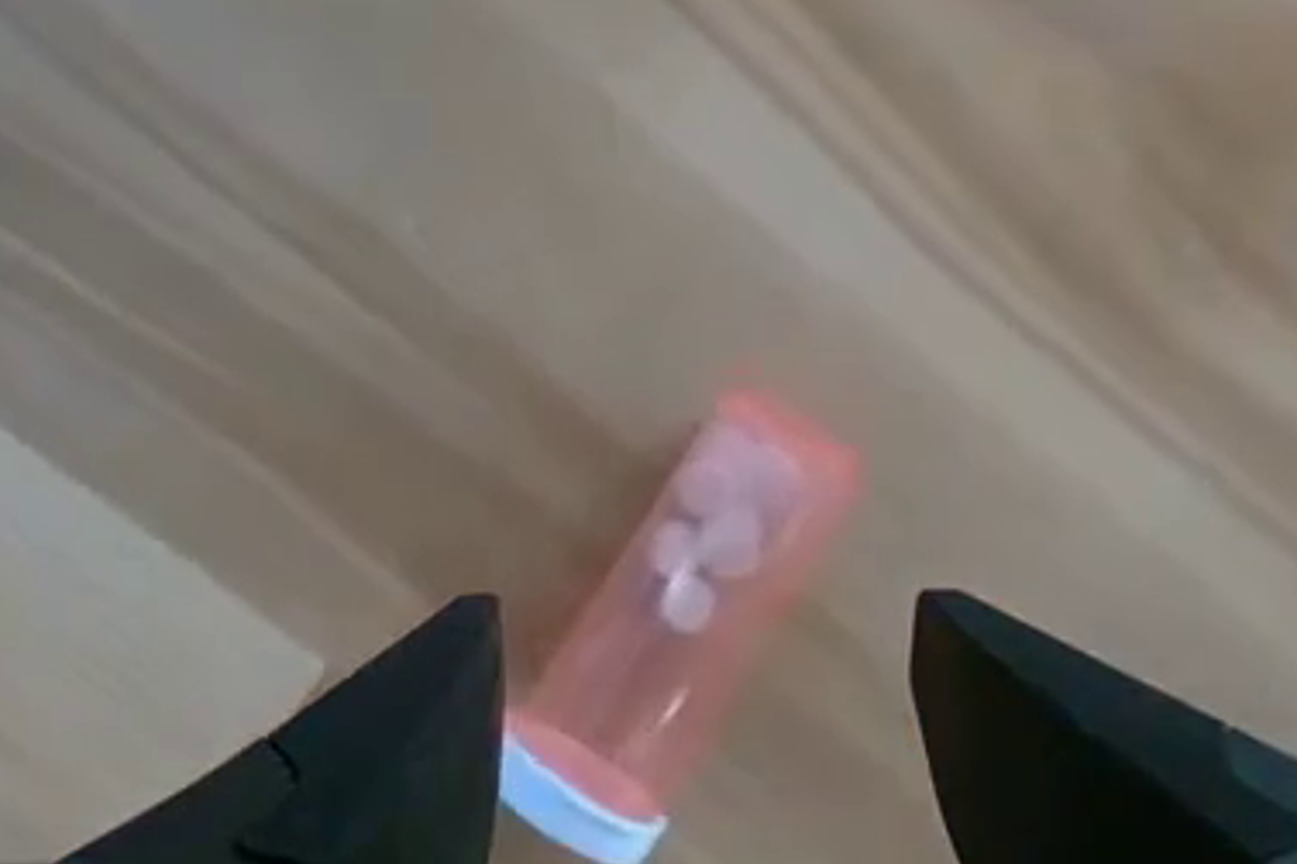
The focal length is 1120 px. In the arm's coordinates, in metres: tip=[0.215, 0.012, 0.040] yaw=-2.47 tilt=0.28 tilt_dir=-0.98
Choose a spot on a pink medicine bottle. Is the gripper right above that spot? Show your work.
Pink medicine bottle: at (617, 717)
Going straight down, the gripper lands at: (687, 545)
Offset right in the picture ≈ -0.011 m
Offset up in the picture ≈ -0.026 m
Picture right, in the arm's axes = (cos(yaw), sin(yaw)) = (cos(-2.47), sin(-2.47)) = (-0.783, -0.622)
Picture up, in the arm's axes = (-sin(yaw), cos(yaw)) = (0.622, -0.783)
Move = offset right × picture right + offset up × picture up = -0.011 × (-0.783, -0.622) + (-0.026) × (0.622, -0.783) = (-0.008, 0.027) m
Goal = tip + move = (0.215, 0.012) + (-0.008, 0.027) = (0.207, 0.039) m
Length of the move = √((-0.008)² + 0.027²) = 0.028 m
Lined up (within 0.02 m)? 0.028 ≥ 0.02, so no
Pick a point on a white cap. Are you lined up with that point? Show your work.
White cap: at (555, 810)
Going straight down, the gripper lands at: (687, 545)
Offset right in the picture ≈ -0.019 m
Offset up in the picture ≈ -0.033 m
Picture right, in the arm's axes = (cos(yaw), sin(yaw)) = (cos(-2.47), sin(-2.47)) = (-0.783, -0.622)
Picture up, in the arm's axes = (-sin(yaw), cos(yaw)) = (0.622, -0.783)
Move = offset right × picture right + offset up × picture up = -0.019 × (-0.783, -0.622) + (-0.033) × (0.622, -0.783) = (-0.006, 0.038) m
Goal = tip + move = (0.215, 0.012) + (-0.006, 0.038) = (0.209, 0.050) m
Length of the move = √((-0.006)² + 0.038²) = 0.038 m
Lined up (within 0.02 m)? 0.038 ≥ 0.02, so no
